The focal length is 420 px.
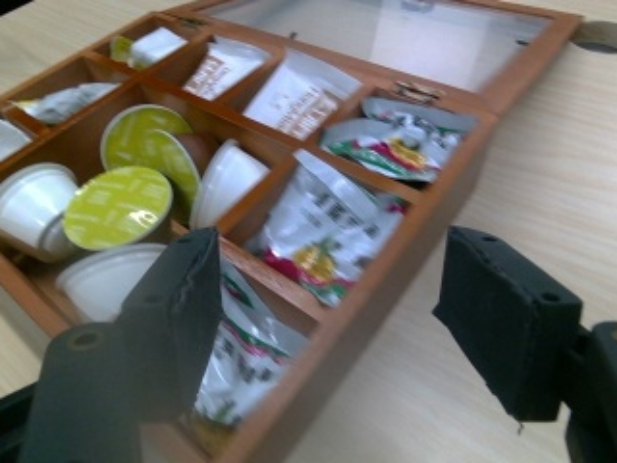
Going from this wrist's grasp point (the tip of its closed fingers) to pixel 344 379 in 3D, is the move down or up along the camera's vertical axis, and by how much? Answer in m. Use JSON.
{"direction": "down", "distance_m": 0.057}

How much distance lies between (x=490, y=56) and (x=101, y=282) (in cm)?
30.3

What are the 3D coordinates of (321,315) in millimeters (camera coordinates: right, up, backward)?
(4, -29, -144)

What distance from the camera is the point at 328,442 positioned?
16.7 cm

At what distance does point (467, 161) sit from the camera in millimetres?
186

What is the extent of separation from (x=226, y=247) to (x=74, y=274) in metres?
0.062

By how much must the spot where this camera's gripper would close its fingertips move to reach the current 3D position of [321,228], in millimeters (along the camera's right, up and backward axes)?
(0, 8, -68)

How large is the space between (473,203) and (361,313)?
0.118 meters

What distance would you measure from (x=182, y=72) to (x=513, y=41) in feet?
0.805

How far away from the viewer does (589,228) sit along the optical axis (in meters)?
0.219

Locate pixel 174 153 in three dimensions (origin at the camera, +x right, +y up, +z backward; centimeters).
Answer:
(-6.8, 3.9, -20.9)

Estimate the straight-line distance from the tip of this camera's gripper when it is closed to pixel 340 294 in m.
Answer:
0.042

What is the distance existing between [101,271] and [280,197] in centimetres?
8.2

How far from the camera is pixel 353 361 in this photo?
0.604 ft

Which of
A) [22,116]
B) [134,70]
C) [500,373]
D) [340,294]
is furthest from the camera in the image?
[134,70]

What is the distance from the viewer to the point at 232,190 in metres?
0.193

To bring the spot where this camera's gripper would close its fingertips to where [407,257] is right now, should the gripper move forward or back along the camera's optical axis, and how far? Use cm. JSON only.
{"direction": "forward", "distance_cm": 6.3}

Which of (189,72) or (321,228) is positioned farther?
(189,72)

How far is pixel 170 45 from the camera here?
11.25 inches

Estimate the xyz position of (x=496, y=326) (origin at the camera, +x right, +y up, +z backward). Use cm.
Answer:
(3.5, -1.8, -7.9)

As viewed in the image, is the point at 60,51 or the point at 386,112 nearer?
the point at 386,112

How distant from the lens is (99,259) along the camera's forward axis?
0.165m

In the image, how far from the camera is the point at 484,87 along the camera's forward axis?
22.7 centimetres

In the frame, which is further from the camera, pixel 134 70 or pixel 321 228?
pixel 134 70

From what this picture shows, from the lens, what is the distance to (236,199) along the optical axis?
0.630 ft

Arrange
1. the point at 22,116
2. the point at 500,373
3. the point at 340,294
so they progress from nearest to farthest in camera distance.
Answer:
the point at 500,373 → the point at 340,294 → the point at 22,116

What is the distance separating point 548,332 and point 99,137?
251 millimetres
